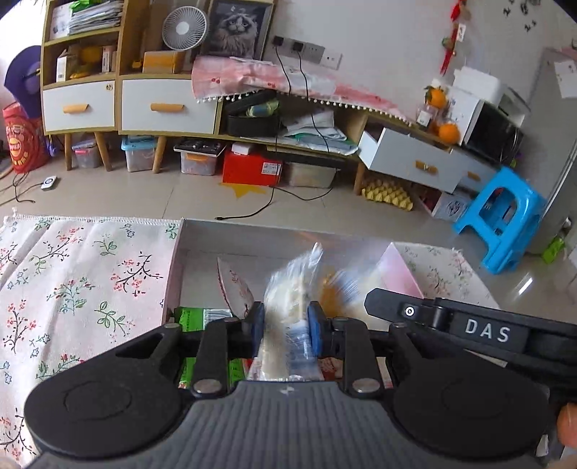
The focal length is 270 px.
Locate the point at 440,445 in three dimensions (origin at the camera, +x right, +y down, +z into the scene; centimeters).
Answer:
(3.0, 3.9, 3.5)

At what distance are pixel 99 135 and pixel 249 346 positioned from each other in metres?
1.070

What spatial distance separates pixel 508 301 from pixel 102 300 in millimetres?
1368

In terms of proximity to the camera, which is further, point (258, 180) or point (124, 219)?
point (258, 180)

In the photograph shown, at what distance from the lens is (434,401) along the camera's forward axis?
4.8cm

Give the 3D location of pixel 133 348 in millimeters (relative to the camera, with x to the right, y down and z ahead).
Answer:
(-51, 35, 75)

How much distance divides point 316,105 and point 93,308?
0.976 m

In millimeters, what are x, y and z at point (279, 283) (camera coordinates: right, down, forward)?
(-4, 22, 154)

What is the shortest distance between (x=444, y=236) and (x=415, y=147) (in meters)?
0.497

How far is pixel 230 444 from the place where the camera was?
40 mm

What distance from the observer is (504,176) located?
92.1 centimetres

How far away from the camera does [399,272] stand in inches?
11.44

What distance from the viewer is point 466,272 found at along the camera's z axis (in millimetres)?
380

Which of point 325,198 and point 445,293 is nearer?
point 445,293

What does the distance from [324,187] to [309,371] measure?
1027mm

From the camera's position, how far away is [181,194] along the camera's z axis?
886mm

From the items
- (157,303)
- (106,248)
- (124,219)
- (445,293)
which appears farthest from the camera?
(445,293)

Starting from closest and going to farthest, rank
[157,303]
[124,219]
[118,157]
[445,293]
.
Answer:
[157,303], [124,219], [445,293], [118,157]

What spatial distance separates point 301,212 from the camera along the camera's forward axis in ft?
3.125

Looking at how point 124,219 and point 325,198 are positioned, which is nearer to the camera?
point 124,219

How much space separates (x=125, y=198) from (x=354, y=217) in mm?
848

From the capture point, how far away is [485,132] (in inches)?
35.83

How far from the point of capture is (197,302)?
0.231 m
